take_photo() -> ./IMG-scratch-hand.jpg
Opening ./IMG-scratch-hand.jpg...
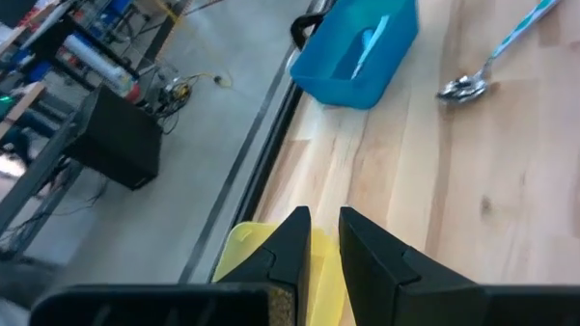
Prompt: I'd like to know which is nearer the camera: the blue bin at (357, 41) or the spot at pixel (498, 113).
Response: Should be the spot at pixel (498, 113).

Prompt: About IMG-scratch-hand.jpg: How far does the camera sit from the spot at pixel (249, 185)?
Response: Estimated at 449 mm.

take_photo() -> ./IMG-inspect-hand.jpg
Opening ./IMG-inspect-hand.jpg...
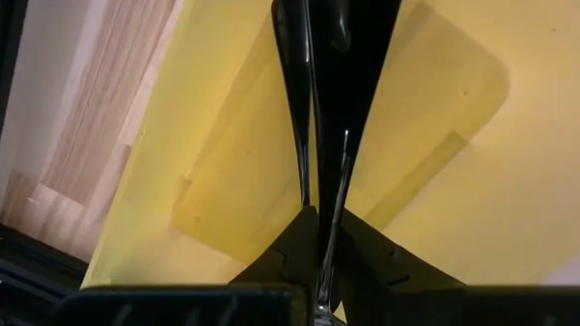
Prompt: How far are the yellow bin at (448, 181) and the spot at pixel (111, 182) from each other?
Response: Just about 181 mm.

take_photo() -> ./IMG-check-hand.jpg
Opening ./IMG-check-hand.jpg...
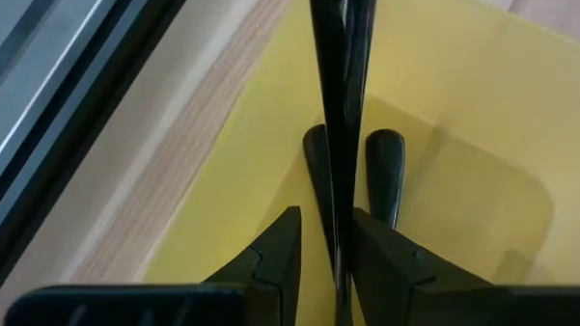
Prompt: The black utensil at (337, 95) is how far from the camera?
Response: That's 83 mm.

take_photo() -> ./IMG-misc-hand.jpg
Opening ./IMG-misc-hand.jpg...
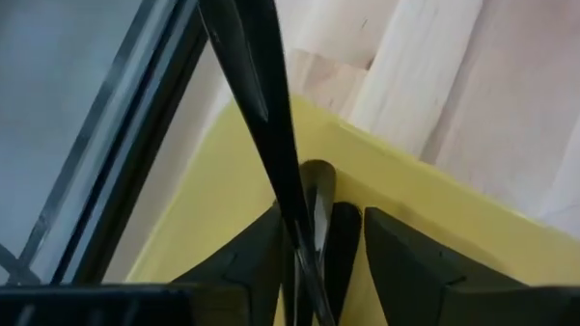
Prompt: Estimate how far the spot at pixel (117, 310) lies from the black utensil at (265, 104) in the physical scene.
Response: Roughly 40 mm.

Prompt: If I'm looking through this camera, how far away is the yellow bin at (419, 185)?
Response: Maybe 137 mm.

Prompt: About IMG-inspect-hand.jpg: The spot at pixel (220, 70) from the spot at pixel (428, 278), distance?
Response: That's roughly 118 mm.

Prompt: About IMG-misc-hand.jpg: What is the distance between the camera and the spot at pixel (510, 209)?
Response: 125 mm from the camera.

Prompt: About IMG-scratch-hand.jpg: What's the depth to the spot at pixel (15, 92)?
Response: Depth: 2219 mm.

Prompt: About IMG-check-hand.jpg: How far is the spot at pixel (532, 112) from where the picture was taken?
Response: Depth: 132 mm.

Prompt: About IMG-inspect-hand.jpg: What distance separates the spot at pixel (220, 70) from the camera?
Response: The camera is 140 mm from the spot at pixel (220, 70).

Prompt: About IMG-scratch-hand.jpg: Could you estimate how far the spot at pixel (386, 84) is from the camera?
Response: Around 423 mm.

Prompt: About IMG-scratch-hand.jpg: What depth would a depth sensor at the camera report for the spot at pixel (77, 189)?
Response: Maybe 2676 mm.

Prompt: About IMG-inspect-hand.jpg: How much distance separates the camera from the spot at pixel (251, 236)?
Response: About 185 mm from the camera.

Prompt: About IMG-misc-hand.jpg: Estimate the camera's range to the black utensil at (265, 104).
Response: Maybe 60 mm.

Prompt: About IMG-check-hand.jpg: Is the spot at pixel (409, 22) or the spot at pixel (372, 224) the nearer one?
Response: That's the spot at pixel (372, 224).

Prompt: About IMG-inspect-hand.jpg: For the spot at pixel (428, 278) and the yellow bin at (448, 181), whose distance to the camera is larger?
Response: The yellow bin at (448, 181), by depth.

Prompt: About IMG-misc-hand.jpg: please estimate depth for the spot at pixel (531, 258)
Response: About 121 mm.

